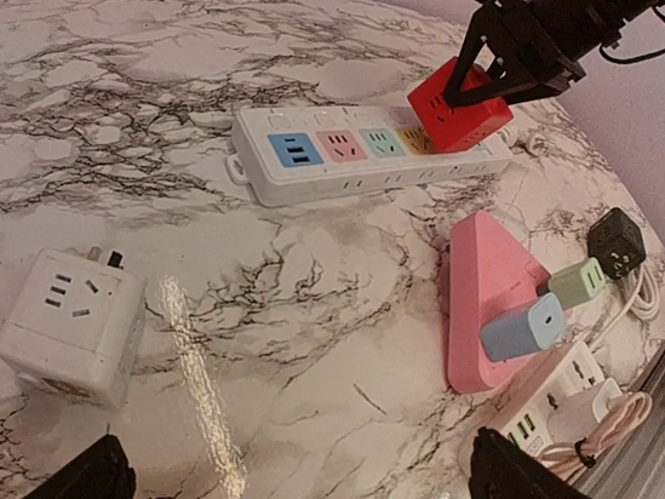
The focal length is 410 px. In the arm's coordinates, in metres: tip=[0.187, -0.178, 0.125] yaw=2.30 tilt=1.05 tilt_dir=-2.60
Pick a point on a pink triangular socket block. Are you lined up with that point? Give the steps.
Pink triangular socket block: at (497, 276)
Where the gripper would land if lowered straight down: (229, 475)
Error right in the image ≈ 0.176 m
Error up in the image ≈ 0.125 m
Image right, in the arm's axes = (cos(yaw), sin(yaw)) = (cos(2.30), sin(2.30)) = (-0.666, 0.746)
Image up, in the arm's axes = (-sin(yaw), cos(yaw)) = (-0.746, -0.666)
Move = error right * image right + error up * image up = 0.176 * (-0.666, 0.746) + 0.125 * (-0.746, -0.666) = (-0.210, 0.048) m
Target = tip + move = (0.187, -0.178) + (-0.210, 0.048) = (-0.023, -0.130) m
Distance to move = sqrt((-0.210)^2 + 0.048^2) = 0.215 m
Lined up (within 0.02 m)? 0.215 >= 0.02, so no
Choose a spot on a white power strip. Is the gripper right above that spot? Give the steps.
White power strip: at (301, 155)
Where the gripper would land if lowered straight down: (229, 475)
Error right in the image ≈ 0.033 m
Error up in the image ≈ 0.211 m
Image right, in the arm's axes = (cos(yaw), sin(yaw)) = (cos(2.30), sin(2.30)) = (-0.666, 0.746)
Image up, in the arm's axes = (-sin(yaw), cos(yaw)) = (-0.746, -0.666)
Move = error right * image right + error up * image up = 0.033 * (-0.666, 0.746) + 0.211 * (-0.746, -0.666) = (-0.179, -0.116) m
Target = tip + move = (0.187, -0.178) + (-0.179, -0.116) = (0.008, -0.294) m
Distance to move = sqrt((-0.179)^2 + (-0.116)^2) = 0.213 m
Lined up (within 0.02 m)? 0.213 >= 0.02, so no
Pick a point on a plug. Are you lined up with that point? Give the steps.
Plug: at (580, 282)
Where the gripper would land if lowered straight down: (229, 475)
Error right in the image ≈ 0.231 m
Error up in the image ≈ 0.109 m
Image right, in the arm's axes = (cos(yaw), sin(yaw)) = (cos(2.30), sin(2.30)) = (-0.666, 0.746)
Image up, in the arm's axes = (-sin(yaw), cos(yaw)) = (-0.746, -0.666)
Move = error right * image right + error up * image up = 0.231 * (-0.666, 0.746) + 0.109 * (-0.746, -0.666) = (-0.235, 0.100) m
Target = tip + move = (0.187, -0.178) + (-0.235, 0.100) = (-0.048, -0.078) m
Distance to move = sqrt((-0.235)^2 + 0.100^2) = 0.255 m
Lined up (within 0.02 m)? 0.255 >= 0.02, so no
